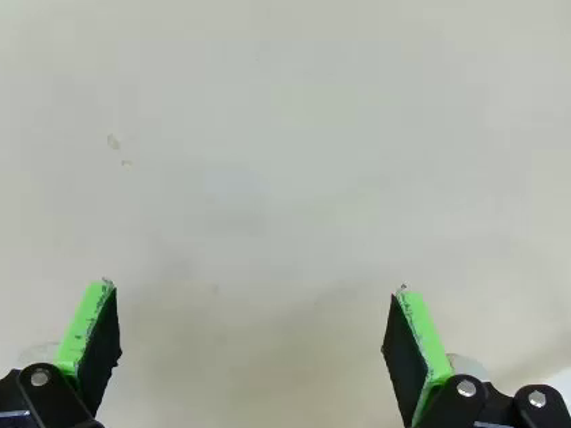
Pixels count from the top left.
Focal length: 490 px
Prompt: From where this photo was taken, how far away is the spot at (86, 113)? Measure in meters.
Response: 0.243 m

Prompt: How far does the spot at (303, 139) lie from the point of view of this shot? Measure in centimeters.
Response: 24.0 cm

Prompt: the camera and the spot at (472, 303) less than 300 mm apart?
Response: yes

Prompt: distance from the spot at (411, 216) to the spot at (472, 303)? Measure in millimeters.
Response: 55 mm

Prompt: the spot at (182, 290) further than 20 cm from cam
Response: yes

